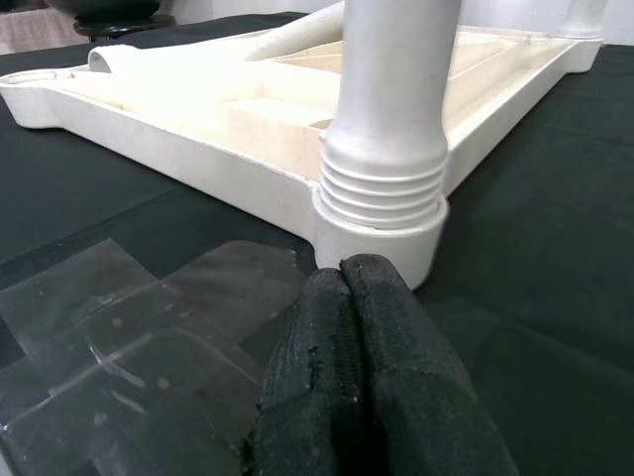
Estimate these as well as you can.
Query: Pick the farther one: the socket at pixel (x=381, y=233) or the surface at (x=238, y=155).
(a) the surface at (x=238, y=155)
(b) the socket at pixel (x=381, y=233)
Result: a
Query: Which has the larger depth value, the surface at (x=59, y=27) or the surface at (x=208, y=287)?
(a) the surface at (x=59, y=27)
(b) the surface at (x=208, y=287)
Result: a
Query: The surface at (x=131, y=244) is how far from the camera?
(a) 189 millimetres
(b) 110 millimetres
Result: a
Query: Is the surface at (x=330, y=245) more remote from the camera than the surface at (x=422, y=147)?
(a) Yes
(b) No
Result: a
